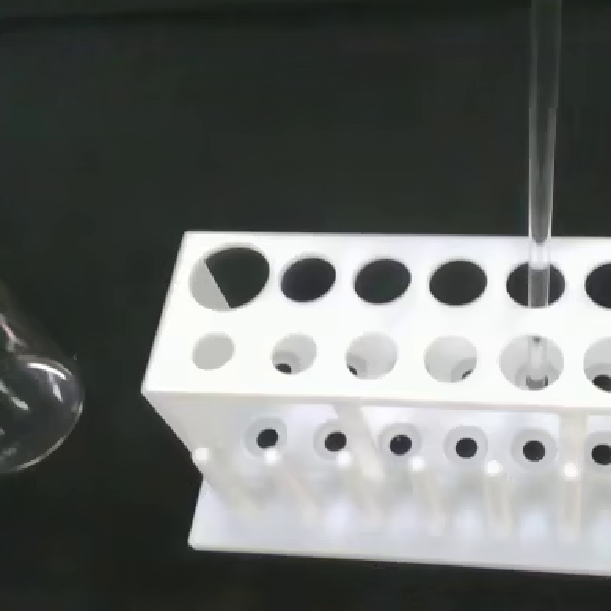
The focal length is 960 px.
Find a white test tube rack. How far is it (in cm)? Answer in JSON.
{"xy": [352, 426], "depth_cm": 35.8}
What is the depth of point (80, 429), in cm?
43.7
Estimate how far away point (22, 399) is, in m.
0.404
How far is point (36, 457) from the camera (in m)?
0.428
